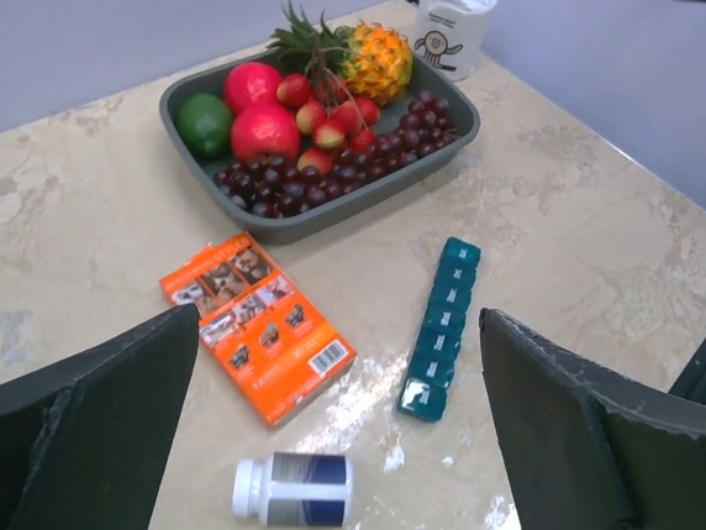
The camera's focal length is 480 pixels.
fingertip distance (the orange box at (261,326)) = 31.0cm
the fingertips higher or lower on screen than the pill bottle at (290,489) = higher
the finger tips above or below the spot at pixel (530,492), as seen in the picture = above
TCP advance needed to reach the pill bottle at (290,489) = 1.4cm
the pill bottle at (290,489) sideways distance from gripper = left by 4.4cm
